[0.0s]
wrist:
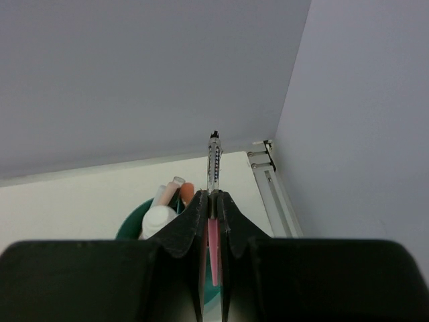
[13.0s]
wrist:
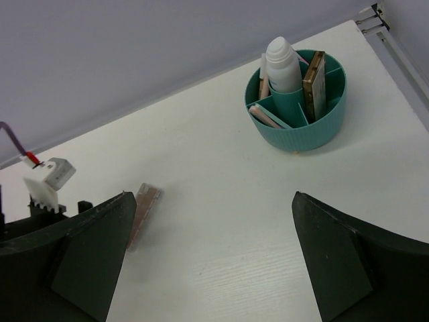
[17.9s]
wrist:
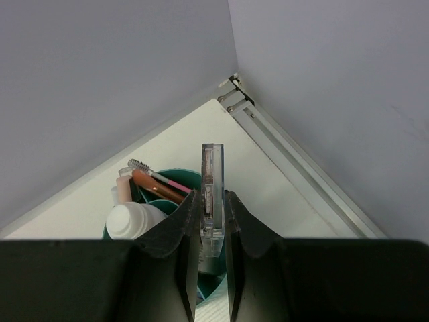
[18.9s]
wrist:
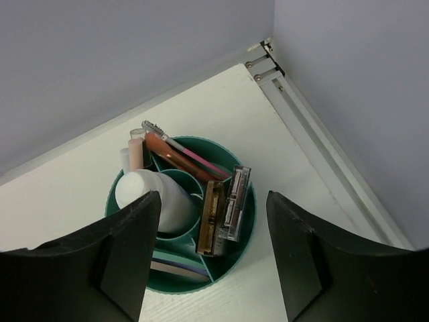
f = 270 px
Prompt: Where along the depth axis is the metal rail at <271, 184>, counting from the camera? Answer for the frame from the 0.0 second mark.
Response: 498 mm

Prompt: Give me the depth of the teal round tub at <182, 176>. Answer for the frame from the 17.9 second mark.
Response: 306 mm

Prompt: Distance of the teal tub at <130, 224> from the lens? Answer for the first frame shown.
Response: 337 mm

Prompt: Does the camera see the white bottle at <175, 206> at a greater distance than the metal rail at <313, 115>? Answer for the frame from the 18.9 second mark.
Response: nope

